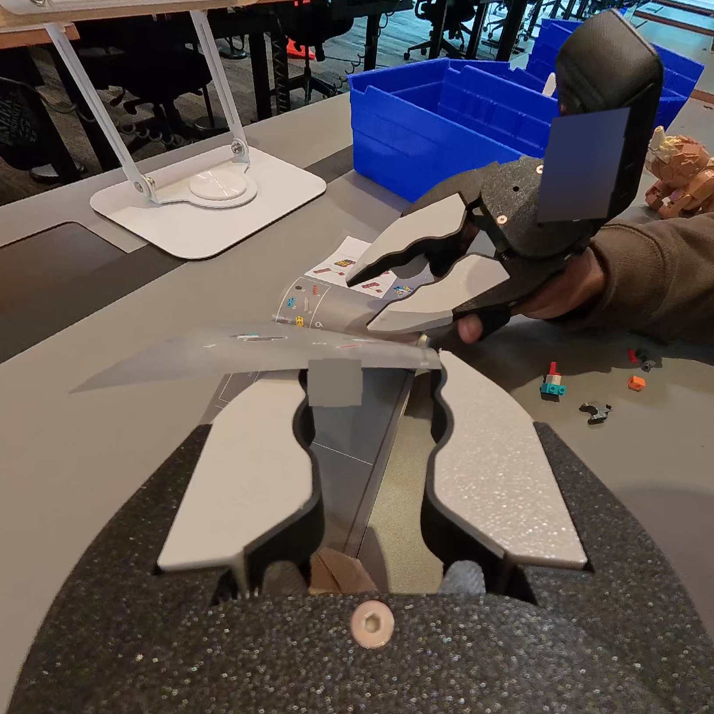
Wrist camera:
Q1. checking depth order, the spot at column 4, row 226 or the spot at column 3, row 495 nearer the camera? Reply in plain English.
A1. Closer: the spot at column 3, row 495

Q2. Compare the spot at column 360, row 472 with the spot at column 248, row 207: which one is closer to the camera? Reply in plain English.
A2. The spot at column 360, row 472 is nearer the lens.

Q3. Can you measure the spot at column 4, row 226 to the spot at column 248, row 207 (millimeters)? Reply in plain English.
A3. The distance is about 225 millimeters.

